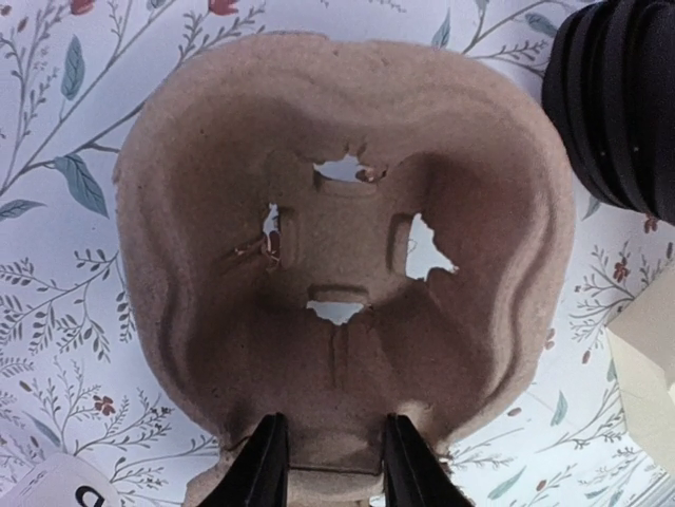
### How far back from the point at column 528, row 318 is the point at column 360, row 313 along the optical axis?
5.2 cm

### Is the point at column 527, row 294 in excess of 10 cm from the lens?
No

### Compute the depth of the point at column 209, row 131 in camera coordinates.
6.5 cm

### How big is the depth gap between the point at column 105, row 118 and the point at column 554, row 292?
5.4 cm

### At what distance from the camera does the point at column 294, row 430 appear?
9.3 cm

